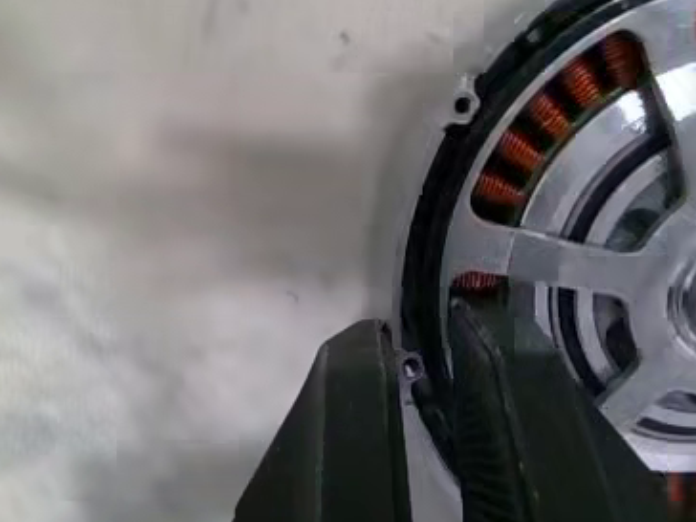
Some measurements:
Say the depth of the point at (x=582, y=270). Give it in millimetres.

109

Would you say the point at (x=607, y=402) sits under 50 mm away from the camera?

Nope

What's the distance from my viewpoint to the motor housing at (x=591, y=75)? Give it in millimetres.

110

